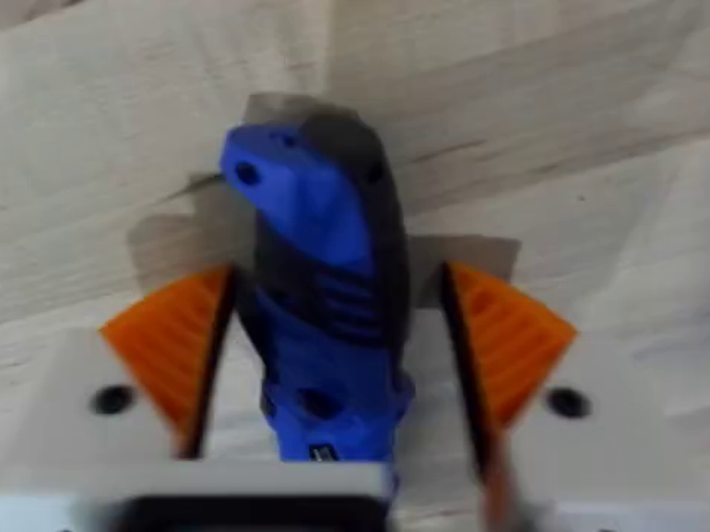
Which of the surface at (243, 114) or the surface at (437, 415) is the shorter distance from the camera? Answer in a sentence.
Of the surface at (243, 114) and the surface at (437, 415), the lower depth value goes to the surface at (243, 114).

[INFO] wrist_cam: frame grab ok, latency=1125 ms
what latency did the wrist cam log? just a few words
1125 ms

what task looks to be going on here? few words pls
Picking up or setting down a blue and black item

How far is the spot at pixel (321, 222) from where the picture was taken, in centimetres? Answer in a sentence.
The estimated depth of the spot at pixel (321, 222) from the camera is 17.1 centimetres.

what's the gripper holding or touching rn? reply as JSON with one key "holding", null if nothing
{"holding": null}

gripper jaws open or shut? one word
Open

